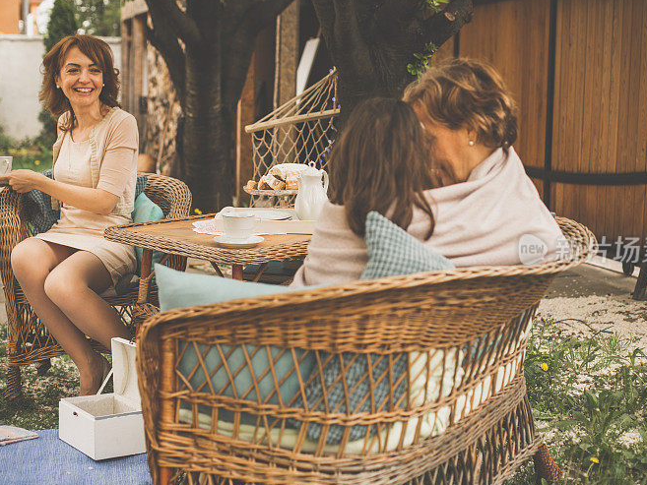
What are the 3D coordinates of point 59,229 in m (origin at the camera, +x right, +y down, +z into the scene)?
(-0.99, -0.05, 3.03)

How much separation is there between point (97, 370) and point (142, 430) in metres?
0.68

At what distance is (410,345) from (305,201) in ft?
4.26

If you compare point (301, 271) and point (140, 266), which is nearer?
point (301, 271)

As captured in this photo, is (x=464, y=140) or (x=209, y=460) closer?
(x=209, y=460)

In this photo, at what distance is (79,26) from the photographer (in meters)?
14.6

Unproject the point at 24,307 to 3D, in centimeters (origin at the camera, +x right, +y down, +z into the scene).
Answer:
(-112, 24, 302)

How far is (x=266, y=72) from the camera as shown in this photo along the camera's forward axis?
8243 mm

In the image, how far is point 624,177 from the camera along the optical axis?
5.75m

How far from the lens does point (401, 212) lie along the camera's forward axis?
5.42ft

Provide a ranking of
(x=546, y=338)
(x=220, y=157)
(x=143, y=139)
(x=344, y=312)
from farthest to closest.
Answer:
1. (x=143, y=139)
2. (x=220, y=157)
3. (x=546, y=338)
4. (x=344, y=312)

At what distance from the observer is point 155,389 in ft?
5.09

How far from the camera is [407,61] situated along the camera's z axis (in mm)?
3755

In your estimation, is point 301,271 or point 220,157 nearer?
point 301,271

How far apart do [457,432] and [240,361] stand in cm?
51

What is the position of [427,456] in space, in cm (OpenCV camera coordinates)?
(21, 43, 161)

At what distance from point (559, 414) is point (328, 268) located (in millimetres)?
1434

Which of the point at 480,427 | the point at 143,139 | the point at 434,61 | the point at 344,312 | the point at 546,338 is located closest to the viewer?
the point at 344,312

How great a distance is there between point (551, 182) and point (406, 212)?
5090mm

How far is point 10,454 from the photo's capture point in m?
2.22

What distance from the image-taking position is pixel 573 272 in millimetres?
5385

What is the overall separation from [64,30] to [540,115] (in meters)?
9.47

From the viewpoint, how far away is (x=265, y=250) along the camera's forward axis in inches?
90.7
